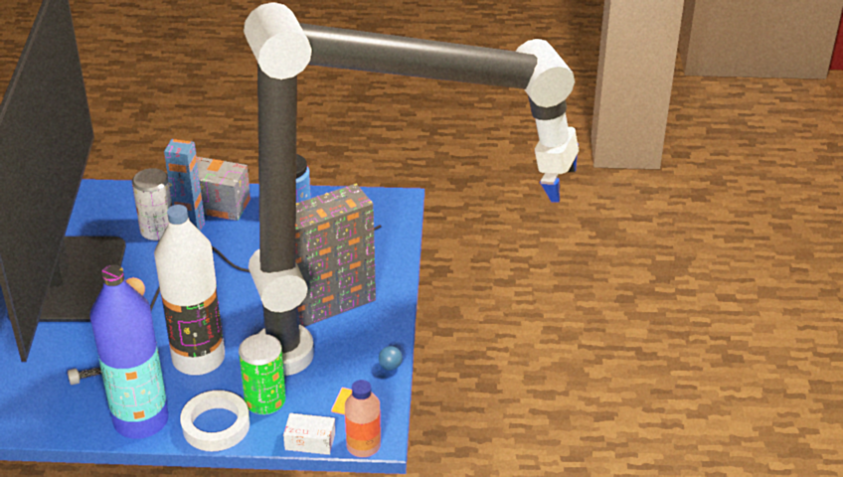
<question>Give me the depth of the can at pixel (152, 202). Don't use digits.</question>
<answer>two hundred forty-four centimetres</answer>
<question>Find the distance between the spot at pixel (525, 316) and the can at pixel (152, 202). Don't use digits.</question>
<answer>one hundred nineteen centimetres</answer>
<question>am i right that the spot at pixel (277, 198) is further from camera than the spot at pixel (149, 288)</question>
<answer>no</answer>
<question>The box at pixel (309, 433) further away than the spot at pixel (825, 354)?</question>
<answer>no</answer>
